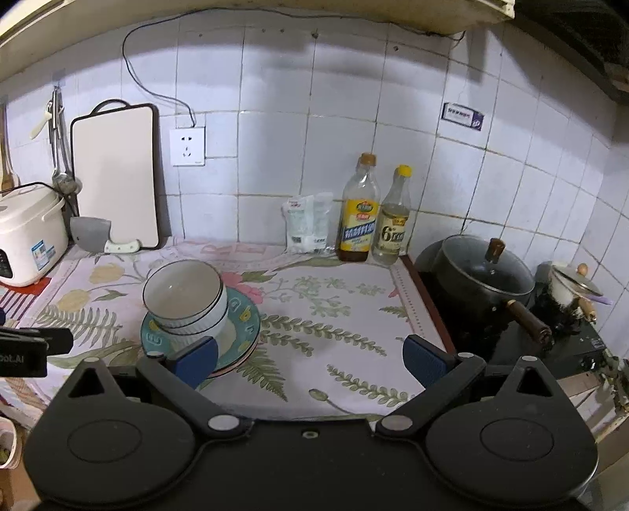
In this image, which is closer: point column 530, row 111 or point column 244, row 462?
Point column 244, row 462.
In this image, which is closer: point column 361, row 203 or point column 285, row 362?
Point column 285, row 362.
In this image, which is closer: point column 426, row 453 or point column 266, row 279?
Point column 426, row 453.
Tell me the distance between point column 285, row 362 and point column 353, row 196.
397 mm.
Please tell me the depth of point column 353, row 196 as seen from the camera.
652 mm.
